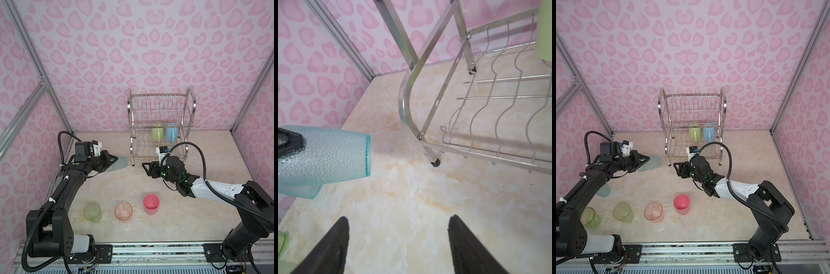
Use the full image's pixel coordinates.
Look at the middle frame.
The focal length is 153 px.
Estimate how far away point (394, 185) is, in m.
0.316
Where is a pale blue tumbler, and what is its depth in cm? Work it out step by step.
Pixel: (326, 154)
Edge pixels: (283, 156), (370, 156)
Span in the image = 370 - 283 = 87 px
Real span ~ 10.0 cm
Depth = focal length * real span / span in the image = 153 * 10.0 / 87 = 17.6 cm
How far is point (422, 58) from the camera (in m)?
0.221
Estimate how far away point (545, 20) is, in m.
0.191
